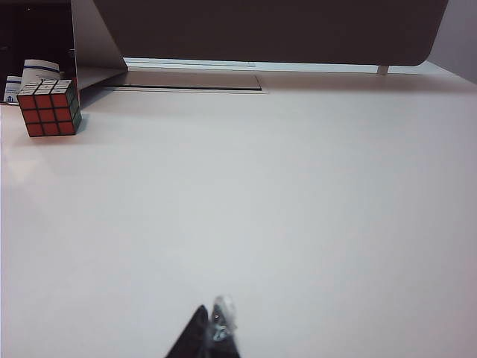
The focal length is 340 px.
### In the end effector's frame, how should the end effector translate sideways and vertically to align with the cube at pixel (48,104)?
9.7 inches left, then 2.6 inches down.

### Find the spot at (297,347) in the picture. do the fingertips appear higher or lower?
Higher.

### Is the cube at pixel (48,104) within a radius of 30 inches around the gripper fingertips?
Yes.

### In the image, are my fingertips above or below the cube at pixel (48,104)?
Below.

